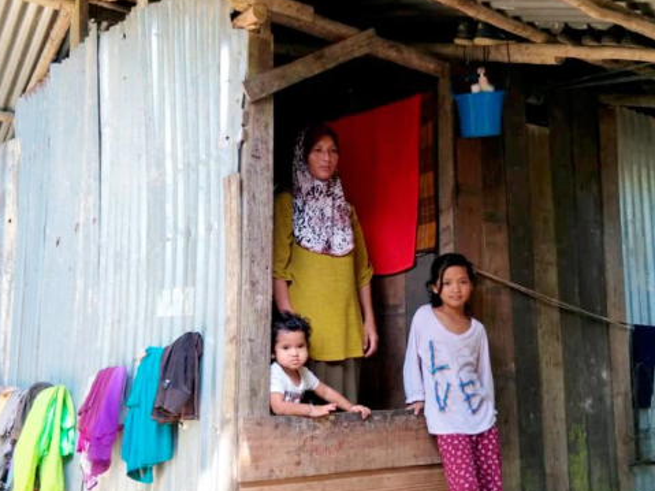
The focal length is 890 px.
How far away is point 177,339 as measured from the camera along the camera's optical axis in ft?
15.7

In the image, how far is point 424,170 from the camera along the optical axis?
5.68 metres

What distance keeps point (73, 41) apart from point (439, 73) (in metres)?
2.79

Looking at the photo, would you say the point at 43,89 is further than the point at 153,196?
Yes

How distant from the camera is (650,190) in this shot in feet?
23.4

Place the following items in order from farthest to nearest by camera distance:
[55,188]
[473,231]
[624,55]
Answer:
1. [55,188]
2. [473,231]
3. [624,55]

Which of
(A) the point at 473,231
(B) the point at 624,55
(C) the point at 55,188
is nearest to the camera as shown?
(B) the point at 624,55

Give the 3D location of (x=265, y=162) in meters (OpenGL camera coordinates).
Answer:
(-0.32, 0.43, -4.64)

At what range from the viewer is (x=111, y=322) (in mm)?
5791

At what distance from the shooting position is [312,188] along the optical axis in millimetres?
5429

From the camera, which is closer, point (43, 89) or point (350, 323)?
point (350, 323)

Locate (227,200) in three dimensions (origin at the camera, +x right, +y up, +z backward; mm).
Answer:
(-508, 230, -4566)

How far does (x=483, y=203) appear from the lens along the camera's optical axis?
223 inches

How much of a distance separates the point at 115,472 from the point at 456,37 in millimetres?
3363

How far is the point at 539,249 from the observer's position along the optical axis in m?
5.96

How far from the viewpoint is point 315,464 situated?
4494mm

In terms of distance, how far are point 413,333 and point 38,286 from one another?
354 cm

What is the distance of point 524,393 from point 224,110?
2624 millimetres

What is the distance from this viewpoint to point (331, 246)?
5408 millimetres

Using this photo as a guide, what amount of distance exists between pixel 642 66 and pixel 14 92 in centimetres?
558

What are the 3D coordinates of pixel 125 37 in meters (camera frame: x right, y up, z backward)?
(-1.33, 1.37, -5.90)

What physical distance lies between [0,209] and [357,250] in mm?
4223

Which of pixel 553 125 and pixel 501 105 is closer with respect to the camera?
pixel 501 105
